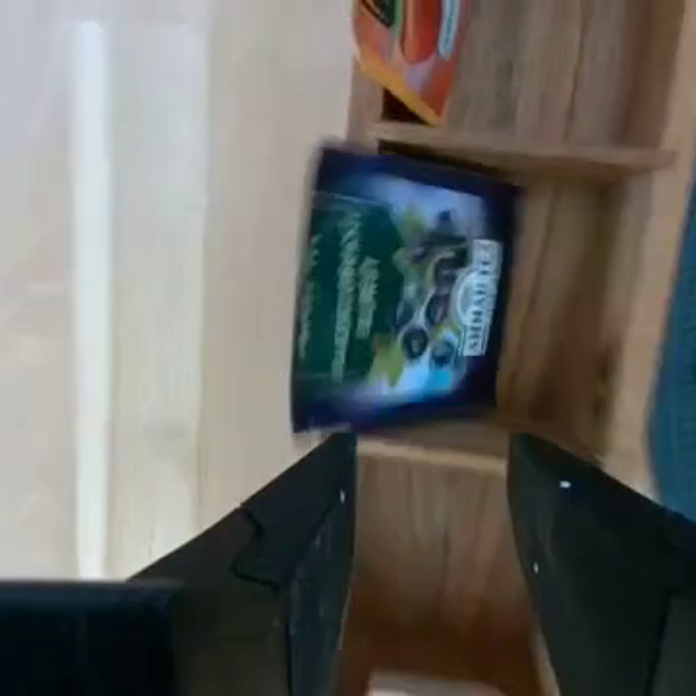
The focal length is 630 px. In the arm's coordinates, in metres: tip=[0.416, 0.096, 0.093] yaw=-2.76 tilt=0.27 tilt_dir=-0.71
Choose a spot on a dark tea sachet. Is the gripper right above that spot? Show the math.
Dark tea sachet: pixel (403, 308)
Spot straight below the gripper: (446, 400)
Gap right in the image ~ -0.011 m
Gap up in the image ~ 0.025 m
Image right, in the arm's axes = (cos(yaw), sin(yaw)) = (cos(-2.76), sin(-2.76)) = (-0.928, -0.372)
Image up, in the arm's axes = (-sin(yaw), cos(yaw)) = (0.372, -0.928)
Move = gap right * image right + gap up * image up = -0.011 * (-0.928, -0.372) + 0.025 * (0.372, -0.928) = (0.020, -0.019) m
Target = tip + move = (0.416, 0.096) + (0.020, -0.019) = (0.436, 0.077) m
Length of the move = sqrt(0.020**2 + (-0.019)**2) = 0.028 m
Lined up (within 0.02 m)? 0.028 >= 0.02, so no
